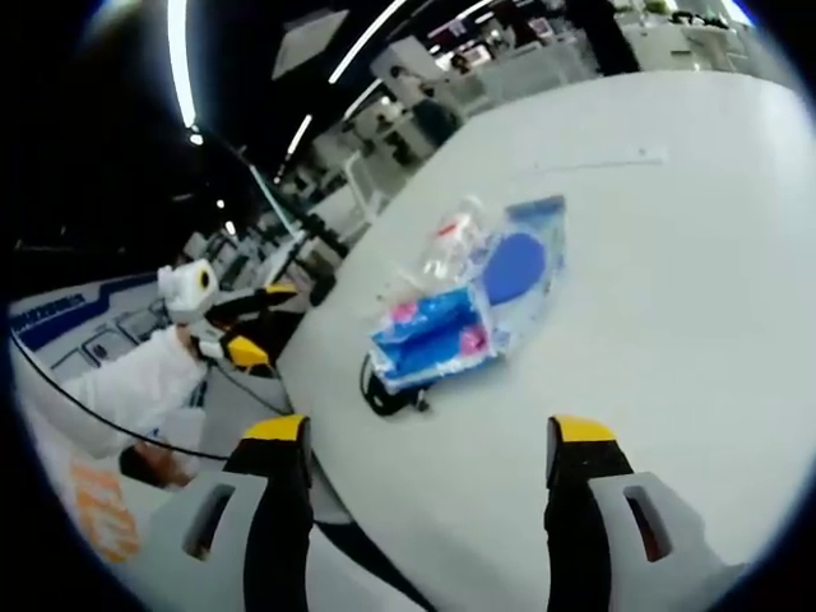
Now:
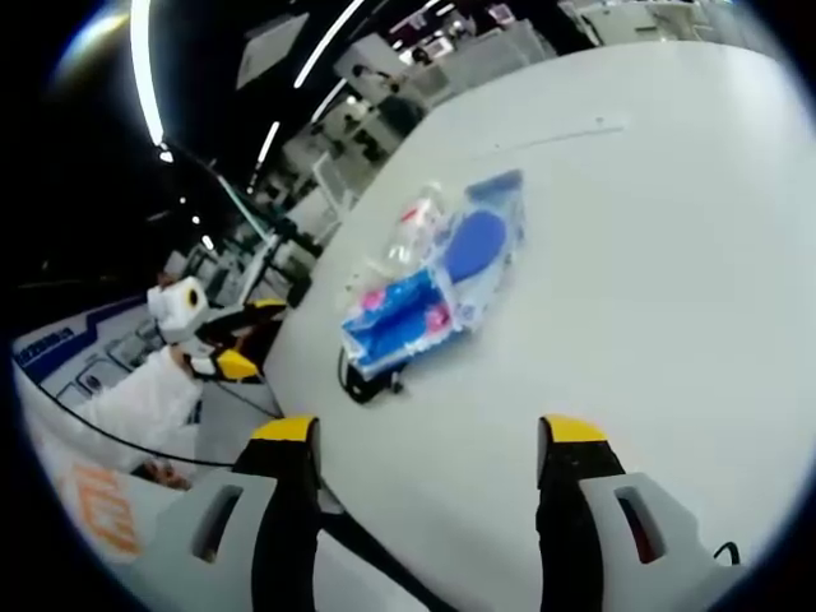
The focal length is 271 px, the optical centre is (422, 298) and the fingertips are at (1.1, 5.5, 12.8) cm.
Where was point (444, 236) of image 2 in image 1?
[481, 254]
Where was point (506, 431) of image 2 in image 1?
[531, 460]
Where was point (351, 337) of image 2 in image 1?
[378, 348]
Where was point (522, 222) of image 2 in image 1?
[562, 250]
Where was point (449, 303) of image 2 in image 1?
[486, 328]
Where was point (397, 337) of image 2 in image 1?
[428, 354]
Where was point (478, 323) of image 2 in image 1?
[513, 349]
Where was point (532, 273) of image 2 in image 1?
[570, 302]
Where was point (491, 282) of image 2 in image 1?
[529, 309]
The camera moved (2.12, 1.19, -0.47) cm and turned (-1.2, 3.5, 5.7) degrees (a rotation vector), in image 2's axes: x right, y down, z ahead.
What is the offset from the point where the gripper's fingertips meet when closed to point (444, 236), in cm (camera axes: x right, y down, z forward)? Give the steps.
In image 1: (481, 254)
Lens distortion: too large to triangulate
Depth by eye ~ 35.2 cm
Right of the camera ~ 2.9 cm
Down from the camera ~ -8.3 cm
From the fingertips = (right, down, depth) - fingertips = (2.9, -8.3, 35.2) - (1.1, 5.5, 12.8) = (1.8, -13.8, 22.4) cm
If I closed now, would that point be between the fingertips? no
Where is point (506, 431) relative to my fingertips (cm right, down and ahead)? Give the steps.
In image 1: (531, 460)
Lens distortion: too large to triangulate
Depth by eye ~ 18.0 cm
Right of the camera ~ 6.4 cm
Down from the camera ~ 10.1 cm
From the fingertips = (right, down, depth) - fingertips = (6.4, 10.1, 18.0) - (1.1, 5.5, 12.8) = (5.3, 4.6, 5.2) cm
If I closed now, would that point be between the fingertips? no
